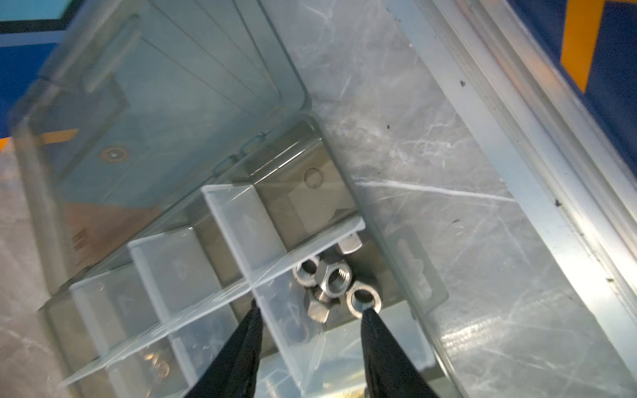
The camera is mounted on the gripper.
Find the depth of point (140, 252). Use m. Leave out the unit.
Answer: 0.156
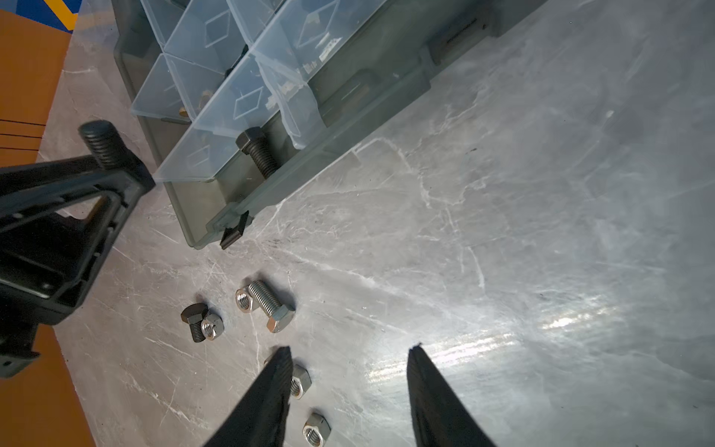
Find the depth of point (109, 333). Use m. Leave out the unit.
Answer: 0.460
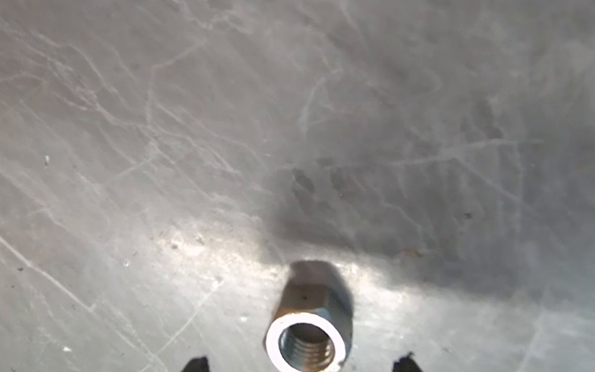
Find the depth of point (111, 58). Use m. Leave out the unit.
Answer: 0.111
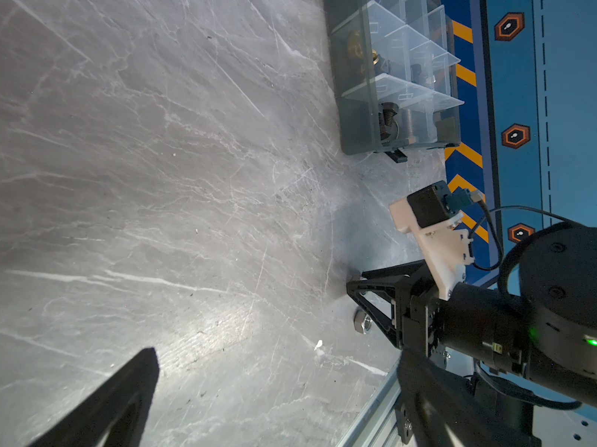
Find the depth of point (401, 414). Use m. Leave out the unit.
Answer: 0.398
